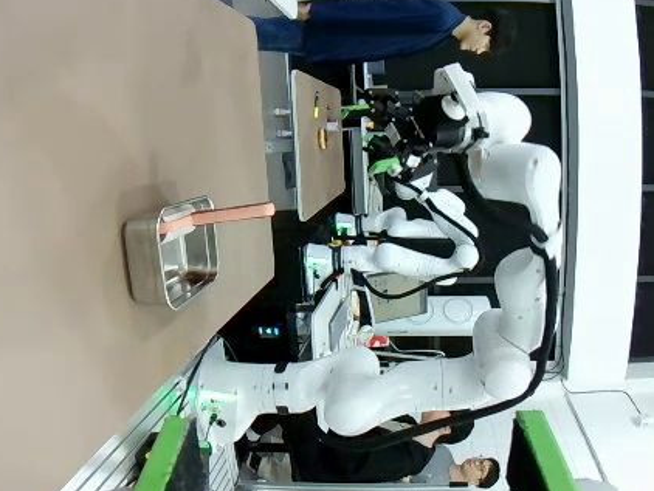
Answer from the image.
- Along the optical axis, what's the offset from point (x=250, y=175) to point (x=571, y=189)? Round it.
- ~2.8 m
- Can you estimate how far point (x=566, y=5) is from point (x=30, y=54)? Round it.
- ~4.1 m
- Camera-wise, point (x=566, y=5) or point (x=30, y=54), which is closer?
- point (x=30, y=54)
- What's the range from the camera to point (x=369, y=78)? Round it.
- ~4.3 m
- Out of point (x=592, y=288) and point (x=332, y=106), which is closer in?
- point (x=332, y=106)
